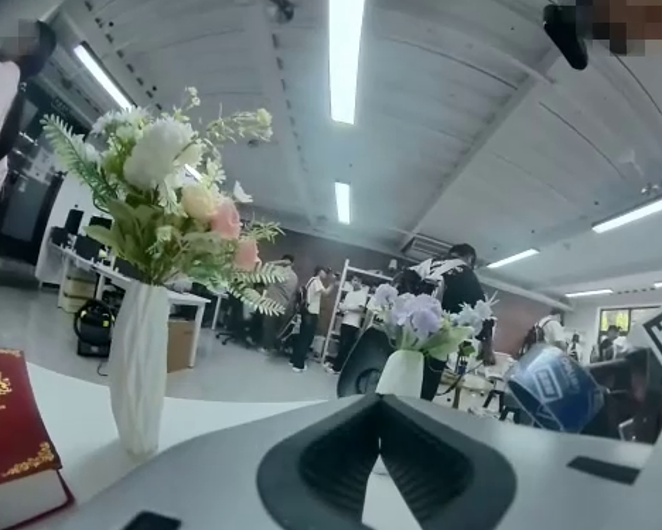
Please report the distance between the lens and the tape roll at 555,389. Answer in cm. 8.5 cm
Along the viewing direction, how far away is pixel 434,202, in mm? 2679 mm
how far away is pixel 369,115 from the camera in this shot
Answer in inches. 76.8 in
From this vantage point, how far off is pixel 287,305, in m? 3.385 m
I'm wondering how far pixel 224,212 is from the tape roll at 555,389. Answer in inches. 13.0 in
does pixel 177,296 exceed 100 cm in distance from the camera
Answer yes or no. yes
